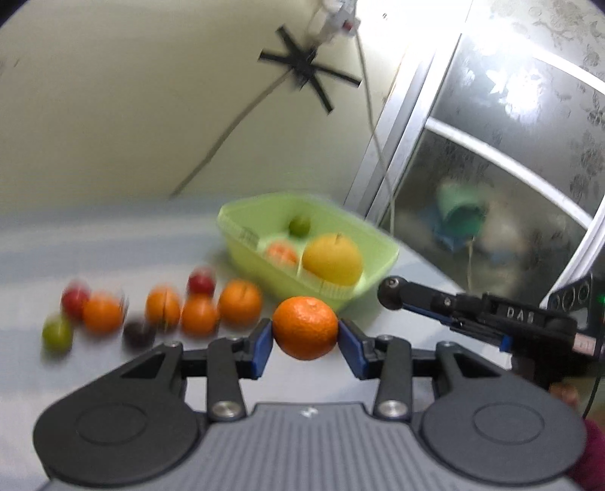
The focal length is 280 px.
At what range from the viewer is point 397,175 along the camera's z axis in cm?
61.3

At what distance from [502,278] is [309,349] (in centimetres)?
53.9

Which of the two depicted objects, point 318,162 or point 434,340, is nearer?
point 434,340

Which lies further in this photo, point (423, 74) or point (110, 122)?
point (423, 74)

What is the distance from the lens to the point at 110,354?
15.7 cm

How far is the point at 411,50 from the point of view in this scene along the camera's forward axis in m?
0.477

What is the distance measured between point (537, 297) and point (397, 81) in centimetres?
55.5

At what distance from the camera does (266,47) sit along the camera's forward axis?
343 millimetres

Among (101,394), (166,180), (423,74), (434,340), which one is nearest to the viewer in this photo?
(101,394)

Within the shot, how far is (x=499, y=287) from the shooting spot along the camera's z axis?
49.2 centimetres

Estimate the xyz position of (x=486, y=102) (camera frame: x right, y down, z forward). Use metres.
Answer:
(0.365, -0.322, 0.431)

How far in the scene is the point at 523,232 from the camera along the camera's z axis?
0.434 meters

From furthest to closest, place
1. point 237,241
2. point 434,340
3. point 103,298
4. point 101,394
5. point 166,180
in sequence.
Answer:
point 166,180, point 434,340, point 237,241, point 103,298, point 101,394

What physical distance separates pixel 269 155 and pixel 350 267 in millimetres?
304

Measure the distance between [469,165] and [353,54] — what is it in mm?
322

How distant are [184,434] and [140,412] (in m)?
0.014

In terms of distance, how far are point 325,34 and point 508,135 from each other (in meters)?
0.391

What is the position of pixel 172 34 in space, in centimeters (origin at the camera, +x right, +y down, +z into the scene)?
(-18.3, -29.7, 25.1)

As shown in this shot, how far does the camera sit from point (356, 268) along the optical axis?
0.277 meters

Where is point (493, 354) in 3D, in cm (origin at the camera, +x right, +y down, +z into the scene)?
(24.4, 12.8, 29.8)

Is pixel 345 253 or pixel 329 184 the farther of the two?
pixel 329 184

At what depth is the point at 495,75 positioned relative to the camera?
39.6 centimetres

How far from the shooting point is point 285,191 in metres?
0.554
